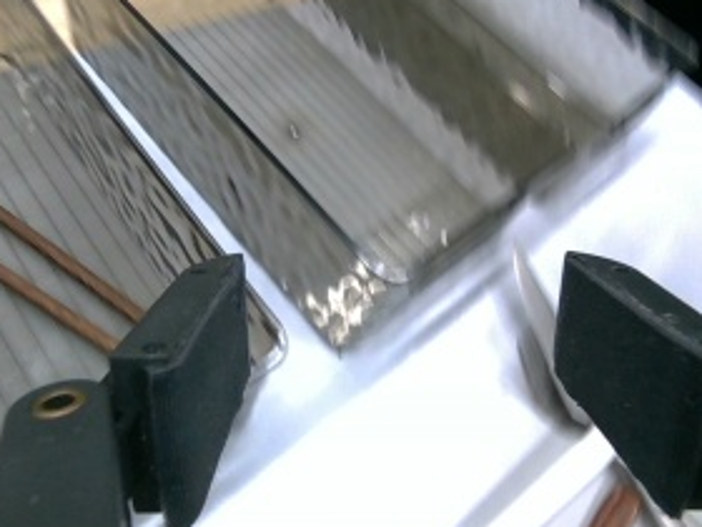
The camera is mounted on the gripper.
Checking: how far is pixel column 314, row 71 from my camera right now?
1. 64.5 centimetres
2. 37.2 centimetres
2

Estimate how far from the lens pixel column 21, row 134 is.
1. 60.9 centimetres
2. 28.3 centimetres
2

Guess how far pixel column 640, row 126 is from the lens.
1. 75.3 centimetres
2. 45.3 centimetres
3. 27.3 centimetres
2

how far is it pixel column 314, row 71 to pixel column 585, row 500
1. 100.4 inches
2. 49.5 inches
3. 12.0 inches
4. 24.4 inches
3

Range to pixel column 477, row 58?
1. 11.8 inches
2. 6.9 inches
1

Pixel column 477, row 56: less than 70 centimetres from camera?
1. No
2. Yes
2

